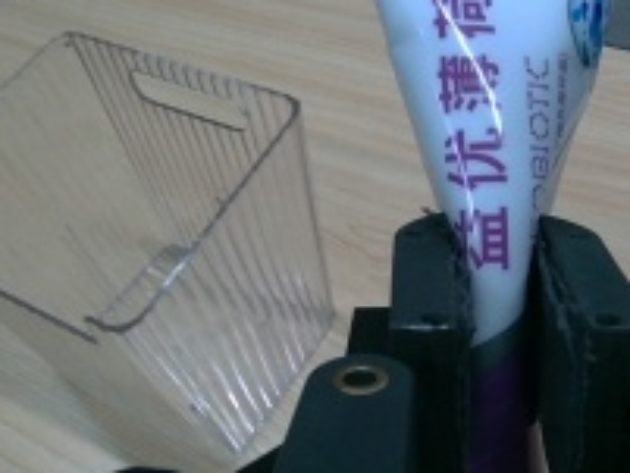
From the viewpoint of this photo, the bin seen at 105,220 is 0.312 meters away.
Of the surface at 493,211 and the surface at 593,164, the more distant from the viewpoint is the surface at 593,164.
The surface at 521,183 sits 0.085 meters from the camera.
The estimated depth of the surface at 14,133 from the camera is 0.265 meters.
